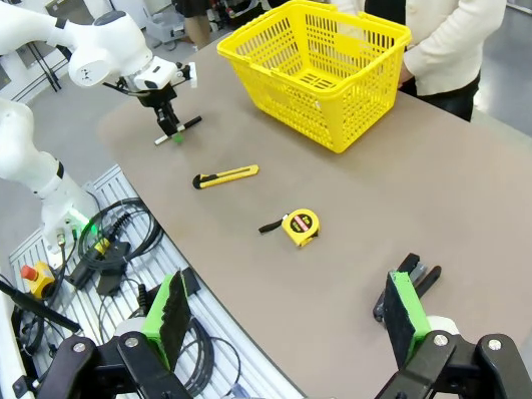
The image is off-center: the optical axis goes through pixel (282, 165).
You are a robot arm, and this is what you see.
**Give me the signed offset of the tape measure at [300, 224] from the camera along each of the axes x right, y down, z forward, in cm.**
(3.1, 10.0, 61.7)

